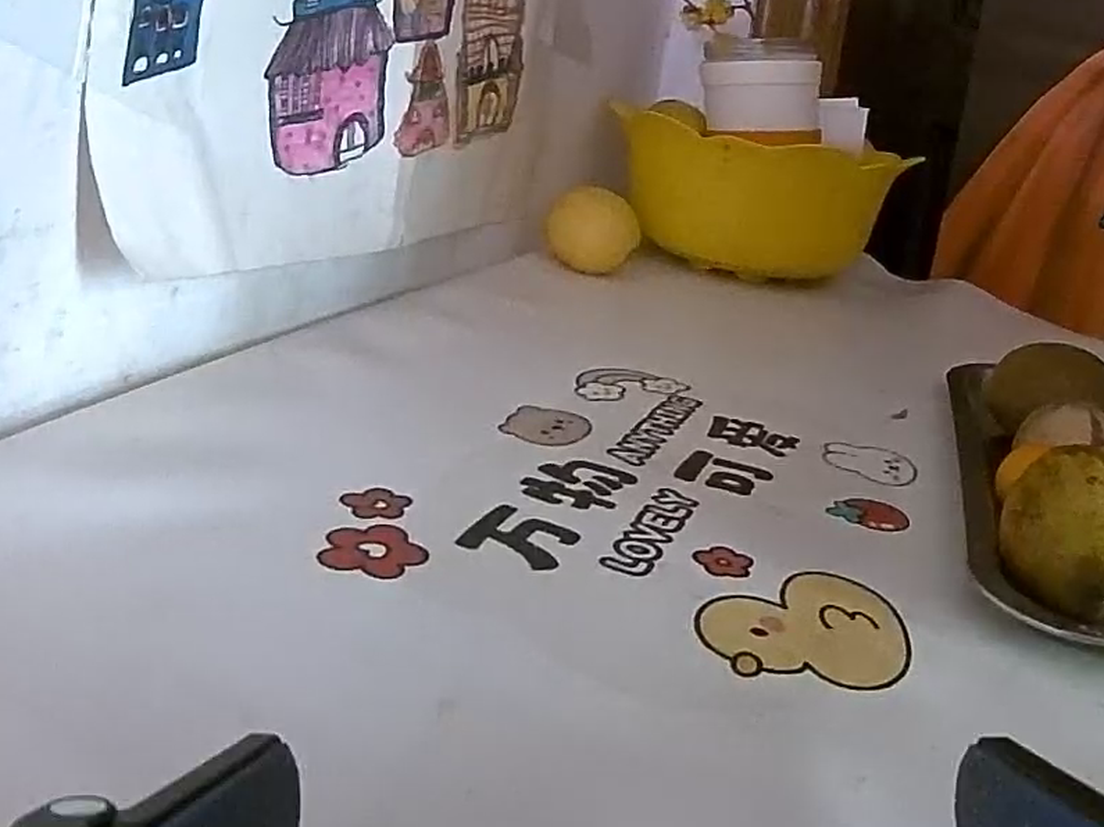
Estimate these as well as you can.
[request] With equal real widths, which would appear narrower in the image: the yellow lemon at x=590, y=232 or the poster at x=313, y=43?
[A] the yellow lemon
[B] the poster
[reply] [A] the yellow lemon
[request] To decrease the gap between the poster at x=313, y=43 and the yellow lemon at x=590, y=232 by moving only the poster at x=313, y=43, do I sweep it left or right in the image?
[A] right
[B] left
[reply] [A] right
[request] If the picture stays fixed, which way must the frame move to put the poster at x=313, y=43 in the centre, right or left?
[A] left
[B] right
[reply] [A] left
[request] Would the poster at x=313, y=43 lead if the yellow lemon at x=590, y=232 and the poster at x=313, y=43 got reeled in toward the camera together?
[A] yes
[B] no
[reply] [A] yes
